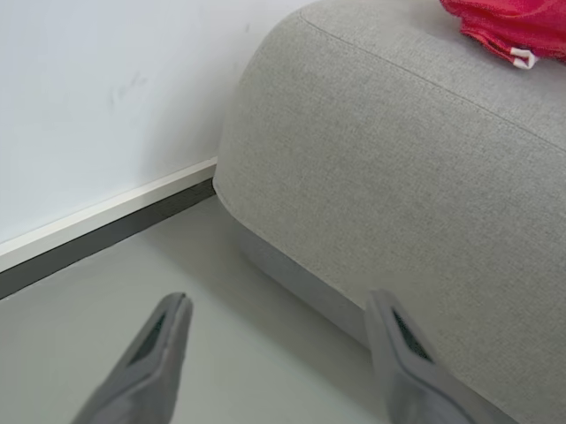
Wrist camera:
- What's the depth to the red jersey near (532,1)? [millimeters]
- Its depth is about 371 millimeters.
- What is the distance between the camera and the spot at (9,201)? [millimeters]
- The depth is 409 millimeters.
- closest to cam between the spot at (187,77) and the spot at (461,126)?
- Going with the spot at (461,126).
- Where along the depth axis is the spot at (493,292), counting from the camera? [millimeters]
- I'd estimate 360 millimeters.
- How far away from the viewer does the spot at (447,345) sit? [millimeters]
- Looks like 403 millimeters.
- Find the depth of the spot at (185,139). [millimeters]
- Somewhere near 591 millimeters.
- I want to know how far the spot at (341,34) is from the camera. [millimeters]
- Maybe 418 millimeters.
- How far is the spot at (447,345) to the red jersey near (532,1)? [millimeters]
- Just about 302 millimeters.
